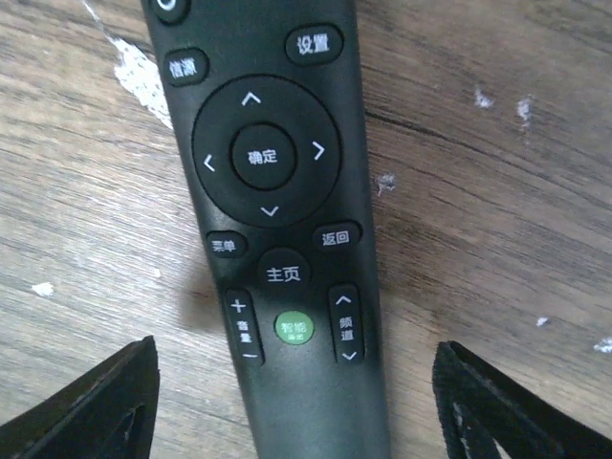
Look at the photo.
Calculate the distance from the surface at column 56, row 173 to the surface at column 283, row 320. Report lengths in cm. 7.1 centimetres
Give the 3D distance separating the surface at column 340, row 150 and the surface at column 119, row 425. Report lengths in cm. 7.4 centimetres
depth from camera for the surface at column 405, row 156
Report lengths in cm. 8.3 centimetres
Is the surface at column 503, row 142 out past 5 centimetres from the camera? yep
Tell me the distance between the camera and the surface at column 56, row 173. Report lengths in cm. 9.7 centimetres
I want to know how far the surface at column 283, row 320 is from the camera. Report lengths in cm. 8.6 centimetres
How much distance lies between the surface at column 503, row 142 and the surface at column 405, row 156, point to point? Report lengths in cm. 2.0 centimetres
